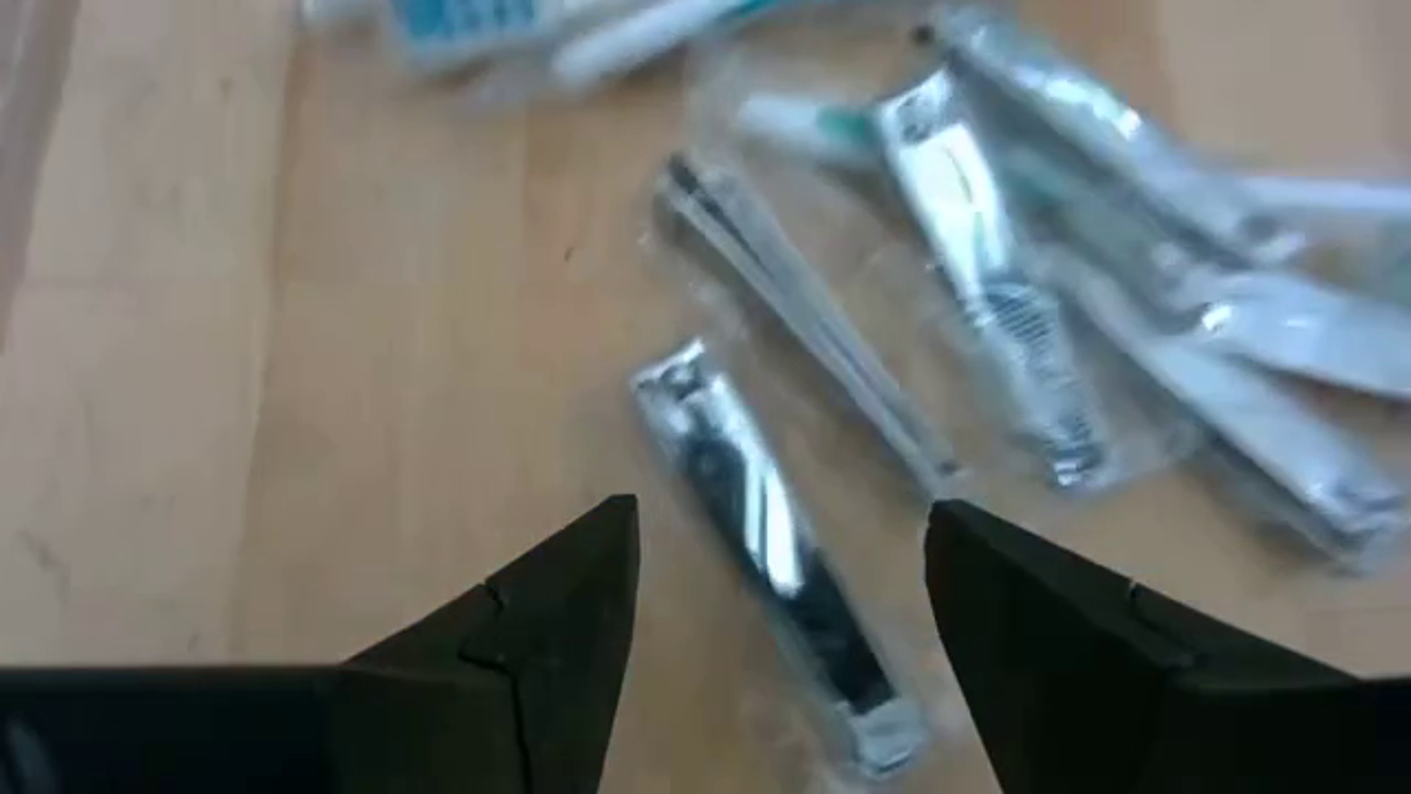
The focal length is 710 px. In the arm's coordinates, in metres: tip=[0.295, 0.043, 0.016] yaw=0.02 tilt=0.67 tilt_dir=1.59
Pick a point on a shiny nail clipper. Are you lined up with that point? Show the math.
Shiny nail clipper: pixel (772, 554)
Going straight down, the gripper lands at: (772, 529)
Error right in the image ≈ 0.000 m
Error up in the image ≈ -0.004 m
Image right, in the arm's axes = (cos(yaw), sin(yaw)) = (cos(0.02), sin(0.02)) = (1.000, 0.020)
Image up, in the arm's axes = (-sin(yaw), cos(yaw)) = (-0.020, 1.000)
Move = error right × image right + error up × image up = 0.000 × (1.000, 0.020) + (-0.004) × (-0.020, 1.000) = (0.000, -0.004) m
Goal = tip + move = (0.295, 0.043) + (0.000, -0.004) = (0.295, 0.039) m
Distance to move = √(0.000² + (-0.004)²) = 0.004 m
Lined up (within 0.02 m)? 0.004 < 0.02, so yes
